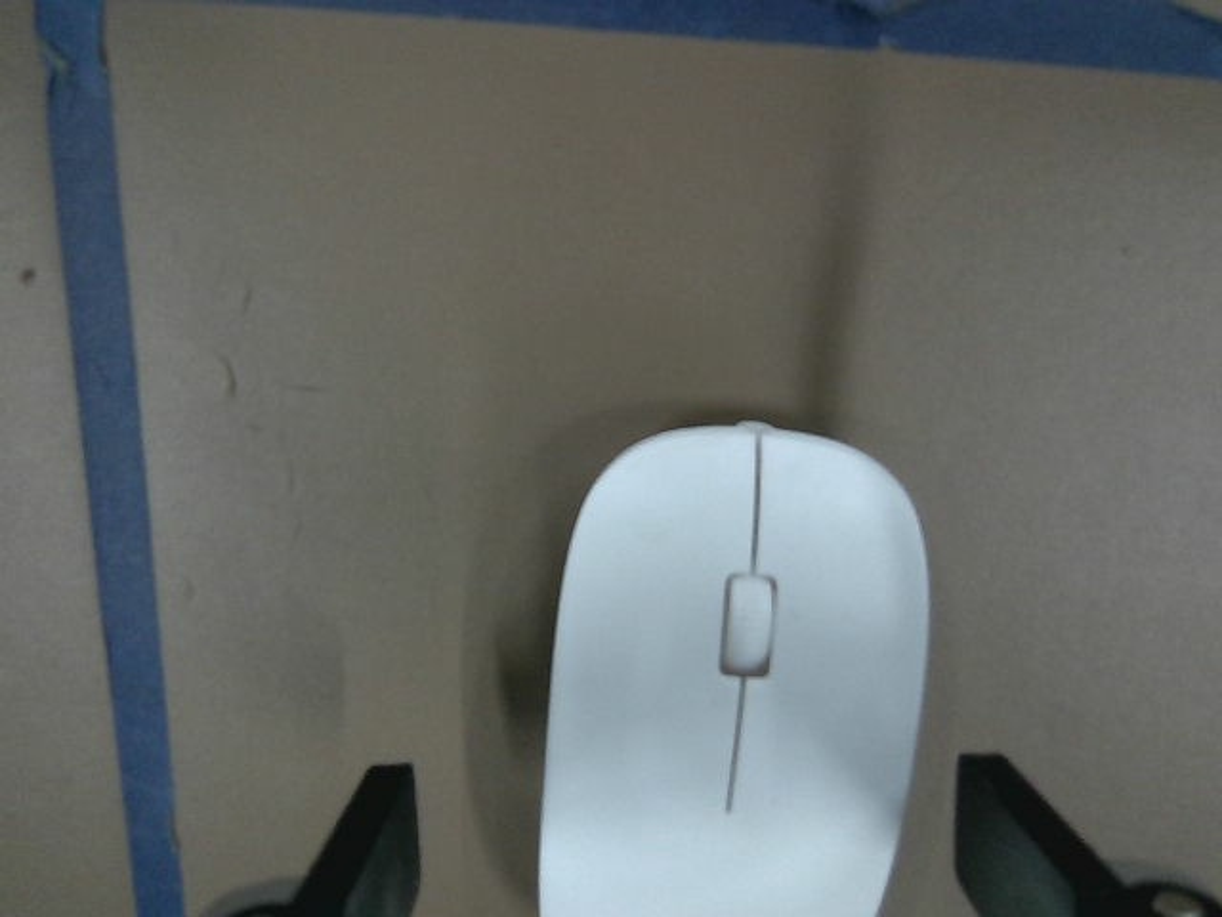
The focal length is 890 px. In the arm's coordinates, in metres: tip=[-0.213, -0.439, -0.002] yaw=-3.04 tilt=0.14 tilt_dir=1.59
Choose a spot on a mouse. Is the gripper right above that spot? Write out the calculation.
Mouse: pixel (739, 650)
Where the gripper would land: (680, 778)
Error right in the picture ≈ 0.010 m
Error up in the picture ≈ 0.027 m
Picture right, in the arm's axes = (cos(yaw), sin(yaw)) = (cos(-3.04), sin(-3.04)) = (-0.995, -0.101)
Picture up, in the arm's axes = (-sin(yaw), cos(yaw)) = (0.101, -0.995)
Move = error right * picture right + error up * picture up = 0.010 * (-0.995, -0.101) + 0.027 * (0.101, -0.995) = (-0.007, -0.028) m
Target = tip + move = (-0.213, -0.439) + (-0.007, -0.028) = (-0.220, -0.467) m
Length of the move = sqrt((-0.007)^2 + (-0.028)^2) = 0.029 m
Lined up (within 0.02 m)? 0.029 >= 0.02, so no
